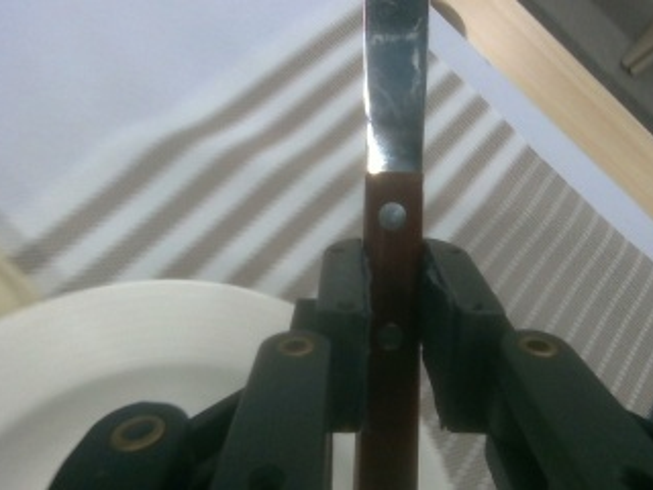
Does the camera see point x=274, y=364 at a greater distance than the mat seen at x=258, y=194? True or false? False.
What's the distance to the metal blade seen at x=394, y=92 from the camera position? Tell me briefly. Depth: 8.8 centimeters.
Could you estimate how far the brown handle seen at x=390, y=307 is from the camera? Answer in a sentence. I'd estimate 9.0 centimeters.
What is the true 3D distance from the plate seen at x=125, y=348 to the mat seen at x=258, y=194? Tell me briefly. approx 9.7 centimeters
For this image, determine the depth of the plate seen at x=125, y=348. Answer in a sentence. That's 16.9 centimeters.
At what distance from the camera does point x=186, y=407 appear? Tell me briefly. 18.1 centimeters.
point x=284, y=199 or point x=398, y=74 nearer to camera
Tell me briefly. Going with point x=398, y=74.
